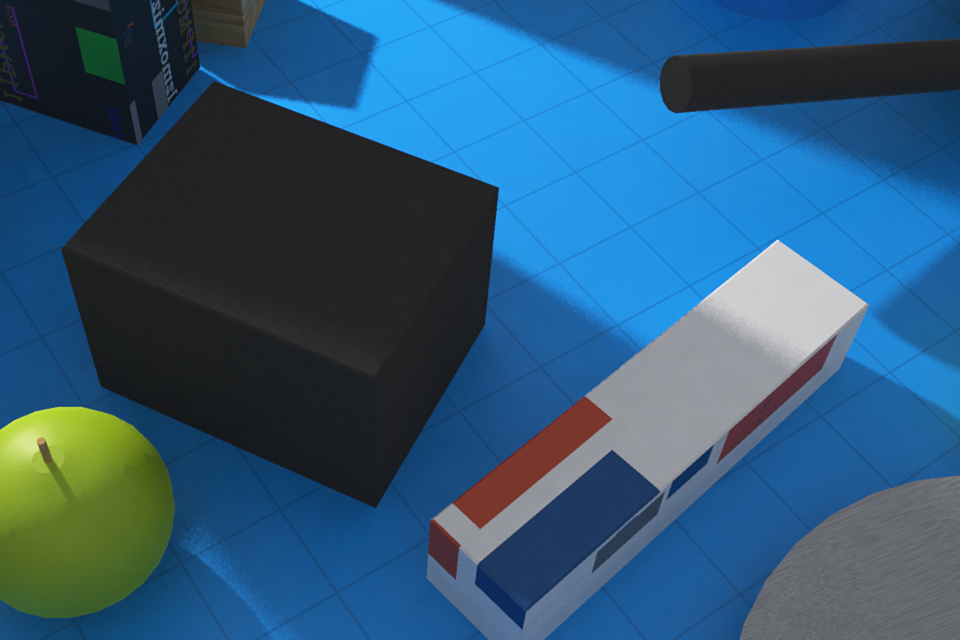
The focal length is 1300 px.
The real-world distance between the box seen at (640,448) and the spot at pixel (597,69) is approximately 23.7 centimetres.
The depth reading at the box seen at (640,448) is 42.3 centimetres.
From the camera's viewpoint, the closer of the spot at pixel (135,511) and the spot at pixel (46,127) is the spot at pixel (135,511).
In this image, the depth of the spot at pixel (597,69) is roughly 60.0 centimetres.
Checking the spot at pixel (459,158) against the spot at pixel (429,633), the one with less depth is the spot at pixel (429,633).
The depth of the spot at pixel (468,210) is 43.4 centimetres.
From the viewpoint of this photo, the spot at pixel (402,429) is 44.3 centimetres away.
